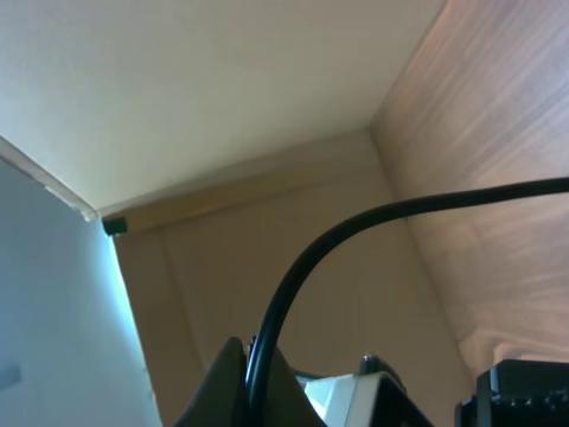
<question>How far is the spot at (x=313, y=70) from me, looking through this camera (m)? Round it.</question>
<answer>0.71 metres</answer>
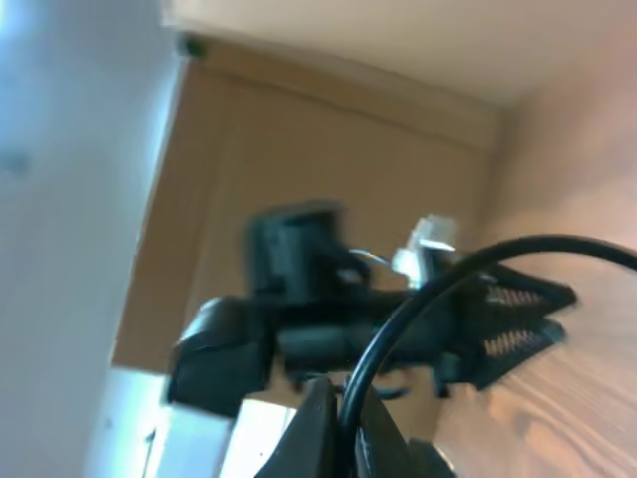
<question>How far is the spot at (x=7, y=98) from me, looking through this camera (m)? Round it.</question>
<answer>2.19 metres</answer>
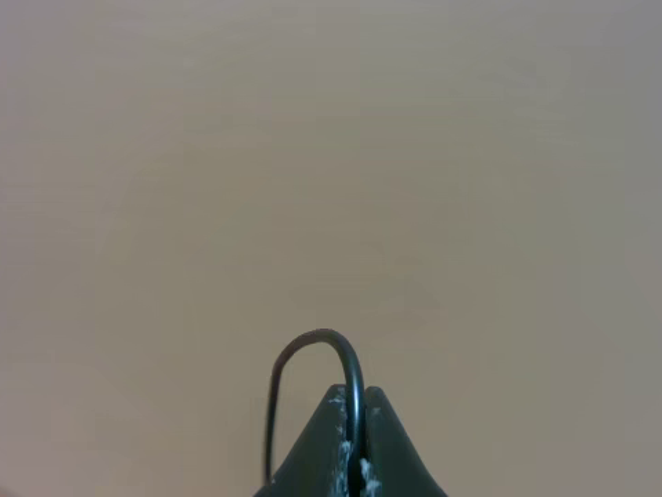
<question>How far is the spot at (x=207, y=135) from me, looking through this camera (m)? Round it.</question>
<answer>0.24 metres</answer>
